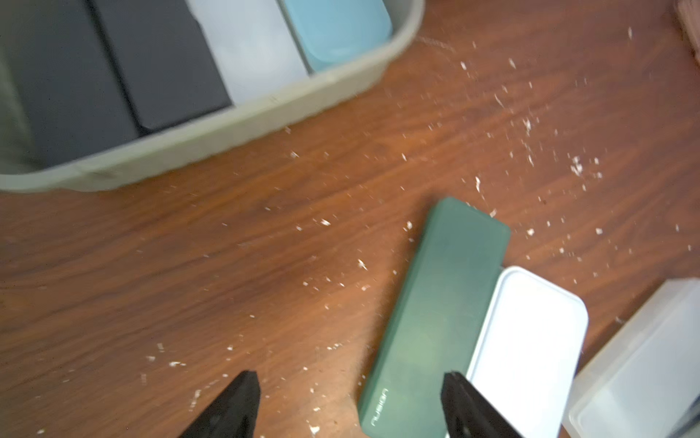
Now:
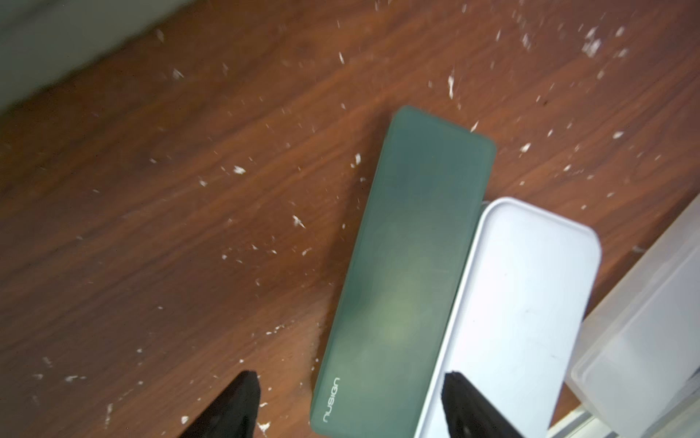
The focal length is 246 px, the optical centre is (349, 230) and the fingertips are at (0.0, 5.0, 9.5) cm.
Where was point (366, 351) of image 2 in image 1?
[408, 372]
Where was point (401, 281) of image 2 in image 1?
[438, 320]
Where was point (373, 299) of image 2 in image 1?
[415, 331]
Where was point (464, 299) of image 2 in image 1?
[485, 339]
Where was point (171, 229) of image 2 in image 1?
[271, 258]
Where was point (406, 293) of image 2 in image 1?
[441, 329]
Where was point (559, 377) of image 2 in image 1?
[558, 418]
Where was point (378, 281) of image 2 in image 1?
[419, 318]
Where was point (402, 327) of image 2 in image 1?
[437, 355]
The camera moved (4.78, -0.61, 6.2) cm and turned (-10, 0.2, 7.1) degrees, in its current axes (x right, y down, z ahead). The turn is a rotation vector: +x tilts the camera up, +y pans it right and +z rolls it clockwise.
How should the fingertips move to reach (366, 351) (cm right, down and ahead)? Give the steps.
Same point in image 1: (408, 372)
Lens distortion: small
With the camera's turn undone = (408, 372) rotated by (10, -0.2, -7.1) degrees = (416, 312)
Parallax in x = 416 - 366 = 50 px
Pixels from centre = 416 - 349 = 67 px
Depth = (focal length · move right - pixels from centre · move ahead) / parallax = (246 · 4.78 - 67 · 6.2) / 50 = (1175.88 - 415.4) / 50 = 760.48 / 50 = 15.2 cm
Right of the camera ≈ 1.1 cm
Down from the camera ≈ 7.0 cm
From the fingertips = (right, down, depth) - fingertips = (1.1, 7.0, 15.2) - (0.0, 5.0, 9.5) = (1.1, 2.0, 5.7) cm
If I closed now, would that point be between the fingertips? no
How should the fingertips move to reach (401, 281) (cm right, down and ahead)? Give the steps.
Same point in image 1: (438, 320)
Lens distortion: small
With the camera's turn undone = (438, 320) rotated by (10, -0.2, -7.1) degrees = (441, 263)
Parallax in x = 441 - 401 = 40 px
Pixels from centre = 441 - 349 = 92 px
Depth = (focal length · move right - pixels from centre · move ahead) / parallax = (246 · 4.78 - 92 · 6.2) / 40 = (1175.88 - 570.4) / 40 = 605.48 / 40 = 15.1 cm
Right of the camera ≈ 3.2 cm
Down from the camera ≈ 3.0 cm
From the fingertips = (right, down, depth) - fingertips = (3.2, 3.0, 15.1) - (0.0, 5.0, 9.5) = (3.2, -2.0, 5.6) cm
If I closed now, would that point be between the fingertips? no
